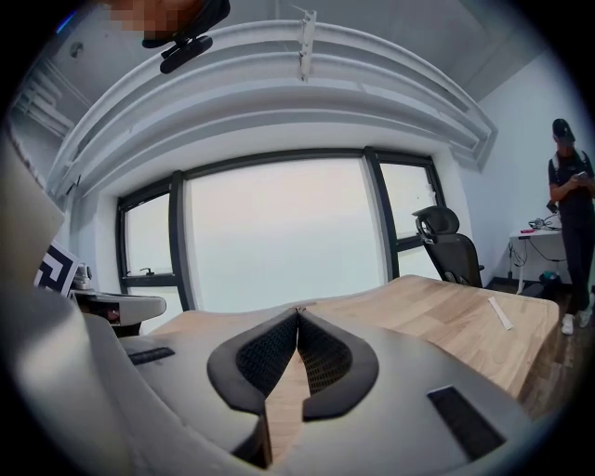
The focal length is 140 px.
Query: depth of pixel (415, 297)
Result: 17.8 in
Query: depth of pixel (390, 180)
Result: 43.4 in
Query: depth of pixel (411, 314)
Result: 14.1 in
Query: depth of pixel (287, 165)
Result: 41.8 in
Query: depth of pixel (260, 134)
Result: 30.4 in
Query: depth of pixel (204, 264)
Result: 37.9 in
